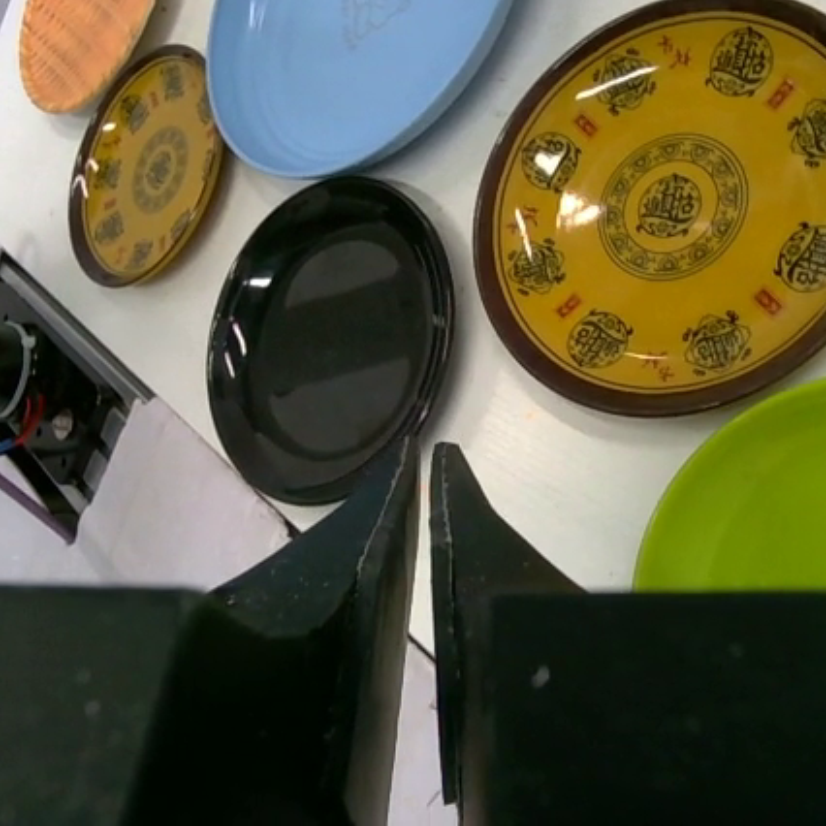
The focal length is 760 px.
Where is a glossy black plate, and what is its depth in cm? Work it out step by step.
Location: (330, 340)
Edge pixels: (278, 496), (382, 183)
Size in the image = sqrt((382 - 278)^2 + (496 - 183)^2) = 330 px
Actual size: about 14.8 cm
Depth = focal length * actual size / size in the image = 760 * 14.8 / 330 = 34.1 cm
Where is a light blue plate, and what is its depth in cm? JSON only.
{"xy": [361, 10], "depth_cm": 38.4}
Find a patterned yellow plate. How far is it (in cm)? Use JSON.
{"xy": [693, 190], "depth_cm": 26.8}
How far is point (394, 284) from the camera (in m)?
0.338
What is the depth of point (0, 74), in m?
0.641
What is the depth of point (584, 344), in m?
0.282
